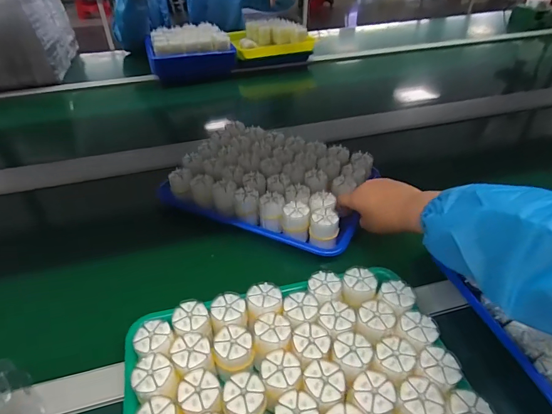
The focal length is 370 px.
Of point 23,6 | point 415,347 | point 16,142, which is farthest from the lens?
point 16,142

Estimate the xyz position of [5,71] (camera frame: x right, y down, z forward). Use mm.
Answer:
(-751, -378, 1022)

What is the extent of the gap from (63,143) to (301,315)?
116.3 centimetres

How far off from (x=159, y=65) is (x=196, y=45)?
12.2 centimetres

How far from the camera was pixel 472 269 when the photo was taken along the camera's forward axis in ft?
1.16

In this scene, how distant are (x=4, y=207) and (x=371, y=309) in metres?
2.46

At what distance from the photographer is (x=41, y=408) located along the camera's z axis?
37.1cm

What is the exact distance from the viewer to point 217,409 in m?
0.32

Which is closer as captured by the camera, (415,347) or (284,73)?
(415,347)

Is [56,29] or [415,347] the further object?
[56,29]

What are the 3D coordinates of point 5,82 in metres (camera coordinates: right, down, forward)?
(-0.759, -0.349, 1.030)

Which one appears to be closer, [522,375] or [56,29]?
[522,375]

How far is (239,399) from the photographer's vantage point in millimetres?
325

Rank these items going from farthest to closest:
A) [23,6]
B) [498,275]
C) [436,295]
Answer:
[23,6] → [436,295] → [498,275]

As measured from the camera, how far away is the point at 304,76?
1255 mm

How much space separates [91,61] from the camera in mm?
1411

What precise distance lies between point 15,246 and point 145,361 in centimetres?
239.0

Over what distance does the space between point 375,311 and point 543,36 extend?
1.78m

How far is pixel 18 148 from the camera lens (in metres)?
1.13

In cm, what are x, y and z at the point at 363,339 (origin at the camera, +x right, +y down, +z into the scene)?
(8.6, 13.1, 36.9)

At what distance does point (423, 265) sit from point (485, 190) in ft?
0.62

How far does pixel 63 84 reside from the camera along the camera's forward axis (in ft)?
3.63

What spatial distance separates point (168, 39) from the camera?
3.475ft
